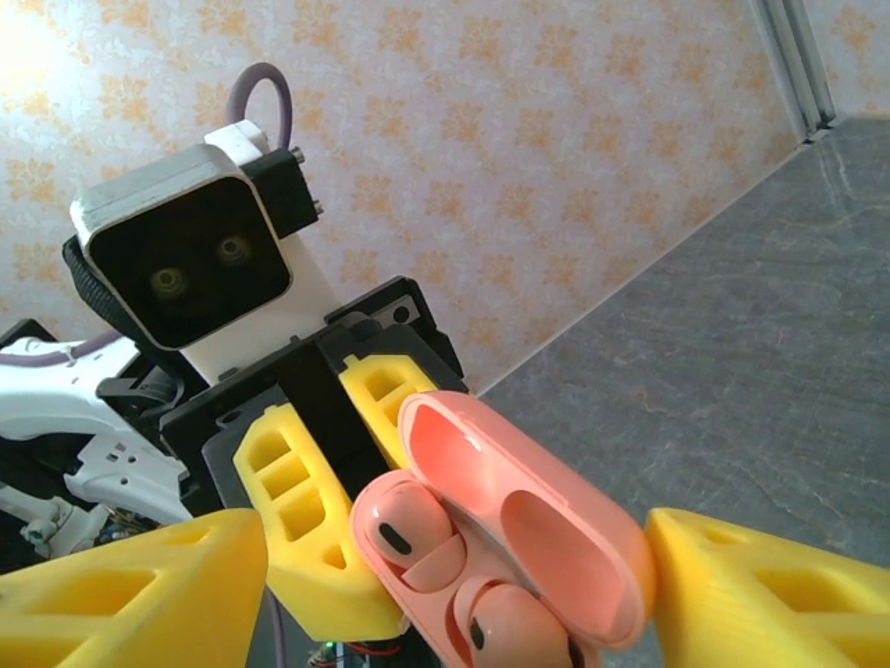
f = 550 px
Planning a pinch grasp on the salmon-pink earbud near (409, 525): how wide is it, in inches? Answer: Something like 0.6in.
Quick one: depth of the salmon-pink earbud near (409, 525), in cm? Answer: Maybe 10.1cm.
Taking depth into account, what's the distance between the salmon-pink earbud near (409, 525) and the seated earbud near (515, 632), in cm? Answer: About 2.6cm.
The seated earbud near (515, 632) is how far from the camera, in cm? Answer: Estimated at 8.6cm.
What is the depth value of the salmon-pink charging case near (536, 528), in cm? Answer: It's about 9.4cm away.
